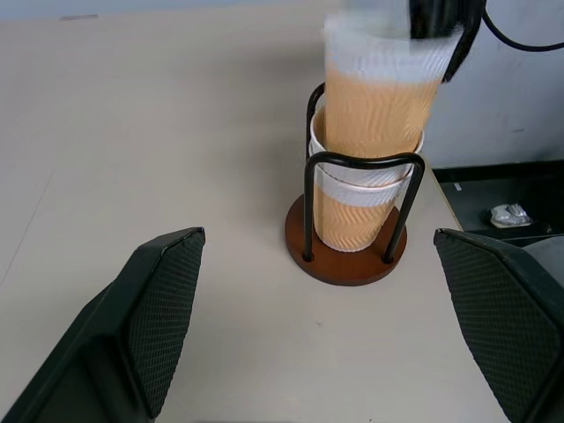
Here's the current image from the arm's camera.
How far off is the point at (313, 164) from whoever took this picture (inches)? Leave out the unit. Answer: 8.7
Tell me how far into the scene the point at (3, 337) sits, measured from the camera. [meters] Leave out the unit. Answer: 0.276
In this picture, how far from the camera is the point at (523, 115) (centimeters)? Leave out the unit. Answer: 98.8
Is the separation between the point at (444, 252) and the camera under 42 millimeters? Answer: No.
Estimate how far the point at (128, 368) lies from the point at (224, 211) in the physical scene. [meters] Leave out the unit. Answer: 0.281
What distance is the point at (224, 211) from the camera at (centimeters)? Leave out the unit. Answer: 34.0
